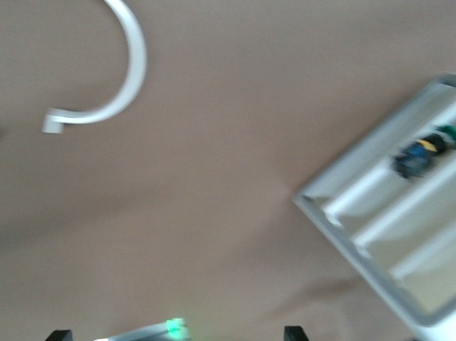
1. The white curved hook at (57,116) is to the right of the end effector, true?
nope
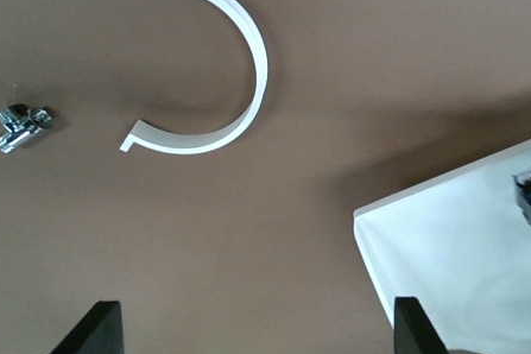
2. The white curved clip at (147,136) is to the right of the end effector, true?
nope
